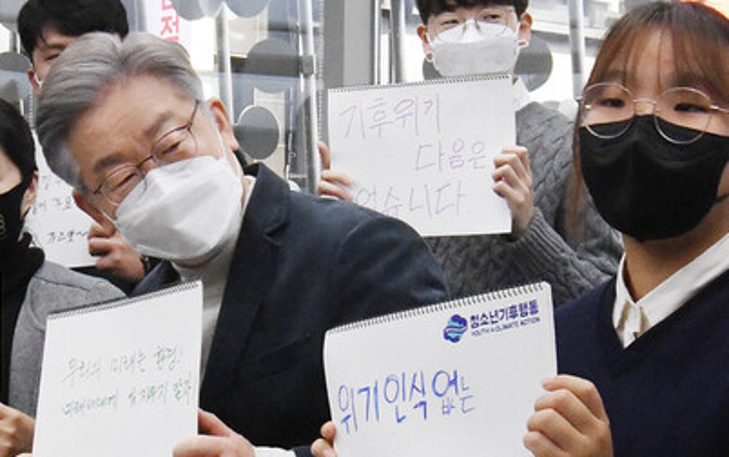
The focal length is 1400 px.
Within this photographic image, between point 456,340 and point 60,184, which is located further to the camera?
point 60,184

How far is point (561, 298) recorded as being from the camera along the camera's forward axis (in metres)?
2.63

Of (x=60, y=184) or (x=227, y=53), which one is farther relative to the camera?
(x=227, y=53)

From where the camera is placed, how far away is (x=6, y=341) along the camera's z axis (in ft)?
8.31

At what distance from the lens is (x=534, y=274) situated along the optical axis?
8.83ft

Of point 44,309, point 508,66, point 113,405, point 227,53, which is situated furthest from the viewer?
point 227,53

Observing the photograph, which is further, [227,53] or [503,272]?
[227,53]

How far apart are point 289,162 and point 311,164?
11cm

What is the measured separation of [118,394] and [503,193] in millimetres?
948

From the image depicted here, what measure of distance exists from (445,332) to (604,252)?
1.22 m

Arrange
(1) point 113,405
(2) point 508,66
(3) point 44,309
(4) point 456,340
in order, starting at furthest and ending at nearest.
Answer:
(2) point 508,66
(3) point 44,309
(1) point 113,405
(4) point 456,340

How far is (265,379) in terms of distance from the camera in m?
2.05

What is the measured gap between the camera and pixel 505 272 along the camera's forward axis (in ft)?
9.09

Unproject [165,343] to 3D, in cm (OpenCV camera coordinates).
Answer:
(-27, 16, 191)

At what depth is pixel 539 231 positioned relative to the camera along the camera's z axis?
2.67 metres

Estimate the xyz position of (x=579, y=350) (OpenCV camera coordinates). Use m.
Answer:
(0.26, 0.15, 1.70)

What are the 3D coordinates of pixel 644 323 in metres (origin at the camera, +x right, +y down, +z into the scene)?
(0.33, 0.11, 1.66)

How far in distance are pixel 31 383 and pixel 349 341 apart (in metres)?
0.93

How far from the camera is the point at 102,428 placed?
197 centimetres

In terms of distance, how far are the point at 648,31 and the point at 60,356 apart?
38.4 inches

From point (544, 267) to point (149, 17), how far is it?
3.36 m

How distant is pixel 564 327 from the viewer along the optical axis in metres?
1.75

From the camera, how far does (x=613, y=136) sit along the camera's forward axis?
166 cm
